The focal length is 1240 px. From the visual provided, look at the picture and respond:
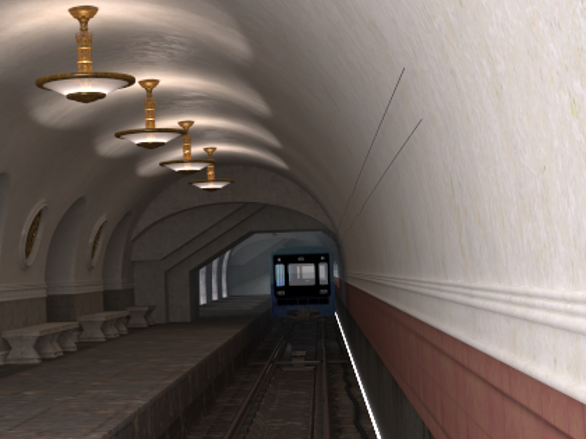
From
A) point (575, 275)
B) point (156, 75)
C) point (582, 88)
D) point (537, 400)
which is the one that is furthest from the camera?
point (156, 75)

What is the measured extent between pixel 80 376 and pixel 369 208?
17.5 ft

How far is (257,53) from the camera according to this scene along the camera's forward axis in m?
12.3

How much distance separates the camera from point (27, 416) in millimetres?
11658

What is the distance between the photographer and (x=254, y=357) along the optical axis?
33715mm

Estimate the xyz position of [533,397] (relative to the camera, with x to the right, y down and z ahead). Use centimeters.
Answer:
(72, 54, 387)

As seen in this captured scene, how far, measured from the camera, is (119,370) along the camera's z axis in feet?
56.1

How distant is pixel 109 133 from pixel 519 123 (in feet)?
57.7

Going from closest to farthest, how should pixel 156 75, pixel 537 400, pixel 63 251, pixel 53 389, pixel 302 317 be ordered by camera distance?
pixel 537 400 → pixel 53 389 → pixel 156 75 → pixel 63 251 → pixel 302 317

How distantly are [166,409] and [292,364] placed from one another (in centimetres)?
1721

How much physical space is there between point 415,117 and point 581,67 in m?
3.41

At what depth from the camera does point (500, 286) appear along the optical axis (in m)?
4.27

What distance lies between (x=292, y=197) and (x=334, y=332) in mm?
15269

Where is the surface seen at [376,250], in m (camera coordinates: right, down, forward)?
(0.86, 0.32, 13.23)

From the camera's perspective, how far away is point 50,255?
81.6 feet

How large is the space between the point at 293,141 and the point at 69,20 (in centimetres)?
705

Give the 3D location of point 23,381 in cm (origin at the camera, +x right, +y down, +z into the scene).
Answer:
(-345, 208, 1564)

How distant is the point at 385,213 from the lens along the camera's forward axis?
1032 centimetres

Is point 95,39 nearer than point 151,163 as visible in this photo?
Yes

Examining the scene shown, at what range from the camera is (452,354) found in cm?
618

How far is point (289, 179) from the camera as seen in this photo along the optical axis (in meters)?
30.8

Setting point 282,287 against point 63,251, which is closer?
point 63,251
